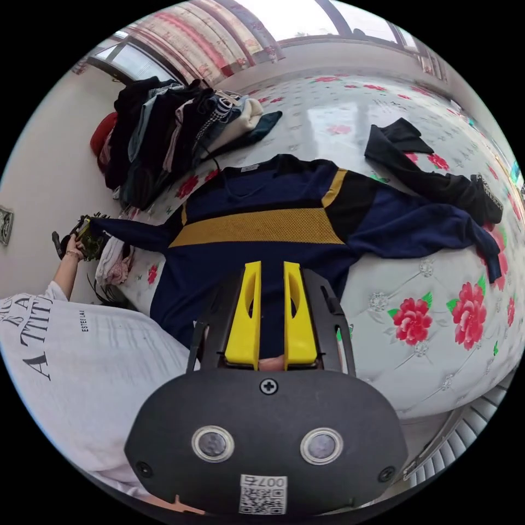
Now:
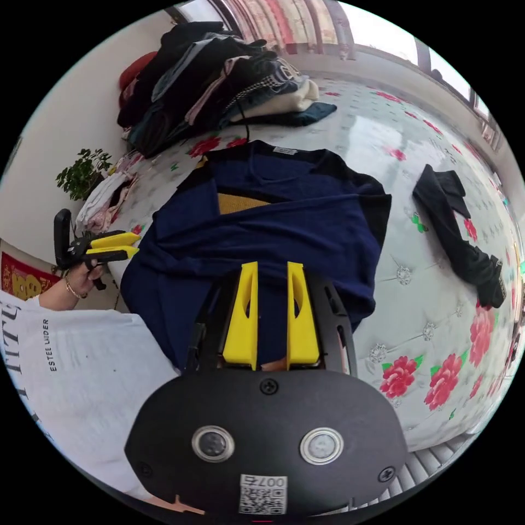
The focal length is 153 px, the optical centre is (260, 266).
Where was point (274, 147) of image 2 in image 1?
[241, 168]
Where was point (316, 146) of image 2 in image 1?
[273, 154]
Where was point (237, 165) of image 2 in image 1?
[217, 193]
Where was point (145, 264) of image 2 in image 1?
[167, 294]
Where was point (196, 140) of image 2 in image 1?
[179, 183]
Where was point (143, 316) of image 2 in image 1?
[174, 336]
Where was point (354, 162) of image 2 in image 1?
[307, 153]
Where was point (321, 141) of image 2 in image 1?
[275, 148]
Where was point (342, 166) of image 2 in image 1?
[295, 162]
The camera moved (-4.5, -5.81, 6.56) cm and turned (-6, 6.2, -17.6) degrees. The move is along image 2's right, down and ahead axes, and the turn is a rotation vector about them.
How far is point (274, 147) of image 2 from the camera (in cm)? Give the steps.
Same point in image 1: (241, 168)
Lens distortion: too large to triangulate
Depth by eye ≈ 41.0 cm
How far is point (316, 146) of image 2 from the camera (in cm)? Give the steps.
Same point in image 1: (273, 154)
Lens distortion: too large to triangulate
Depth by eye ≈ 37.3 cm
